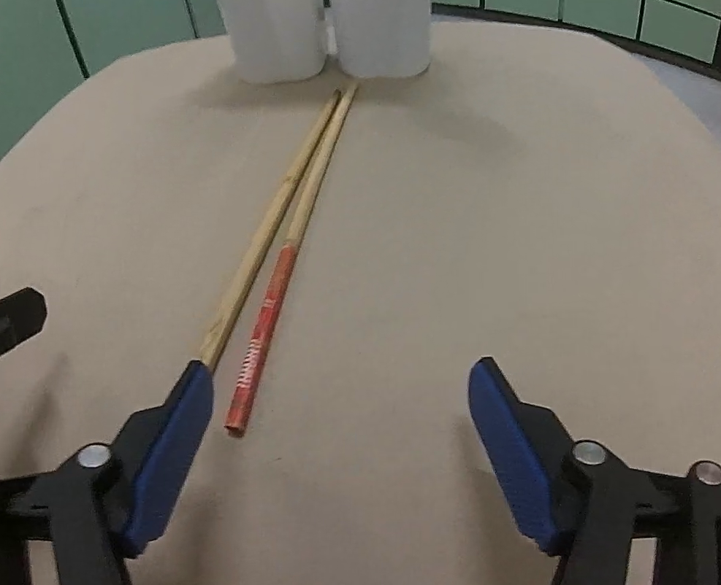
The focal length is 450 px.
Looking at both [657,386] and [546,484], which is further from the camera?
[657,386]

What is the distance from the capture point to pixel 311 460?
0.416ft

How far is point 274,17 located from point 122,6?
4.528 feet

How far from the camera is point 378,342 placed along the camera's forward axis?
0.496 ft

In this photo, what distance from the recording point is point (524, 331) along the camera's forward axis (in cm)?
14.8

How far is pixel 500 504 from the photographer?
11.3 cm

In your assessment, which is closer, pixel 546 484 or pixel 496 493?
pixel 546 484

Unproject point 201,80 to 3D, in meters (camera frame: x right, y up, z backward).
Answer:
(-0.127, 0.167, -0.312)

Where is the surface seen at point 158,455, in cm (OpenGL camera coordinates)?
(-3.9, -3.3, -7.7)

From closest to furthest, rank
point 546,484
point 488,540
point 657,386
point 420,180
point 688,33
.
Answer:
point 546,484 < point 488,540 < point 657,386 < point 420,180 < point 688,33

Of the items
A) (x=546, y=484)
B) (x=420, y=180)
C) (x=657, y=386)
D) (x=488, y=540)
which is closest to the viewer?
(x=546, y=484)

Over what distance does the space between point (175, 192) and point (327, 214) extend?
8.7 centimetres

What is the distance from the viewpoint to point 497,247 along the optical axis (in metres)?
0.173

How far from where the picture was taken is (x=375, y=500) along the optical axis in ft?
0.387

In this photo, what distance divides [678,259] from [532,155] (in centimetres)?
9.2

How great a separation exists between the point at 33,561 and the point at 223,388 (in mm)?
100

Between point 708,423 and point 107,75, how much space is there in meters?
0.526

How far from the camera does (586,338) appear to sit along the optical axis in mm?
143

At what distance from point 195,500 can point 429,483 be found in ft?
0.228

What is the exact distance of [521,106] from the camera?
0.243m

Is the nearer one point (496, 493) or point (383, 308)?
point (496, 493)

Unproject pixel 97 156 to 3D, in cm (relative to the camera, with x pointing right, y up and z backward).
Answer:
(-17.8, 8.9, -25.6)

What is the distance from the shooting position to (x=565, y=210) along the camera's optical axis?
183 mm
